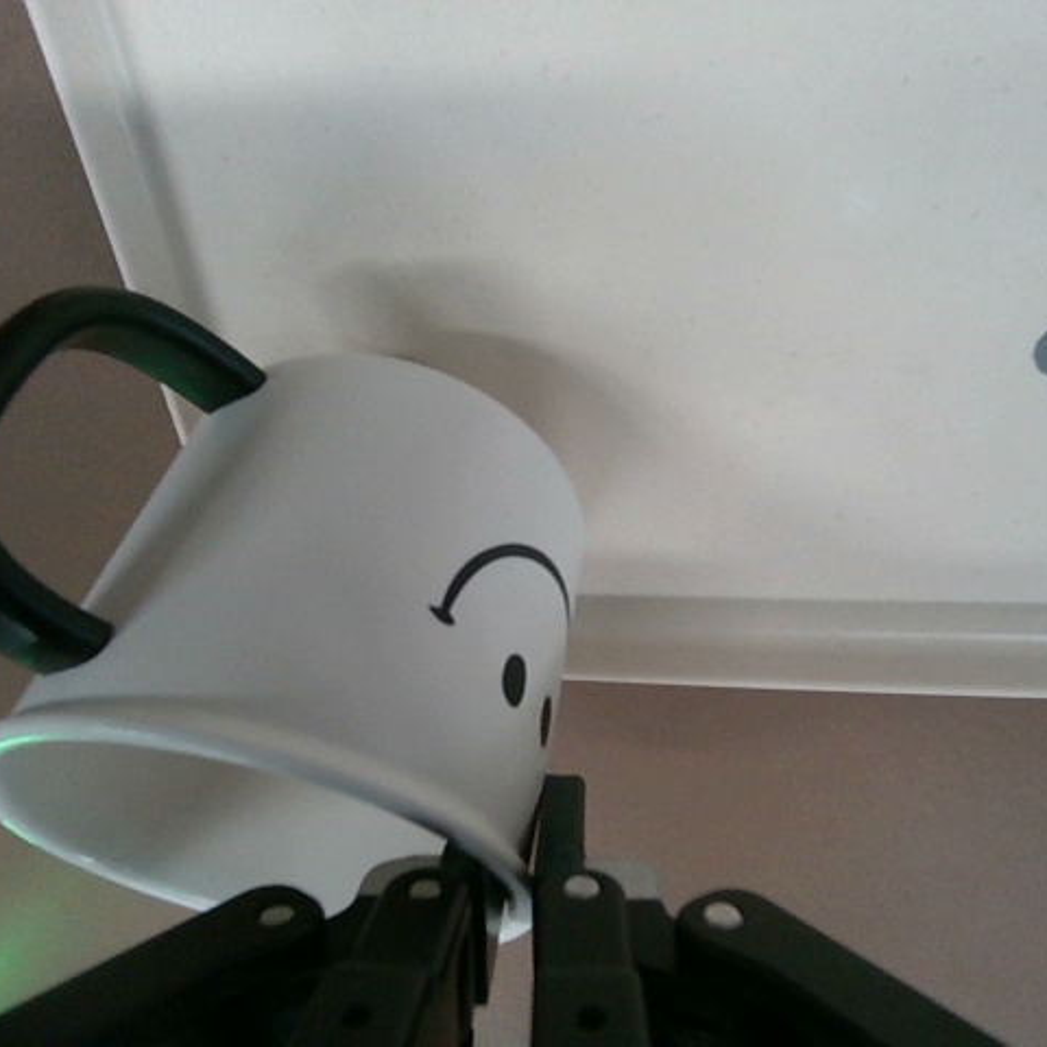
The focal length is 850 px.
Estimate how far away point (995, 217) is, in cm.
15.5
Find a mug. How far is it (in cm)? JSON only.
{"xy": [299, 686], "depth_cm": 11.4}
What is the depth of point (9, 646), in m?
0.11
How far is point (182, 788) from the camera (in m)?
0.16
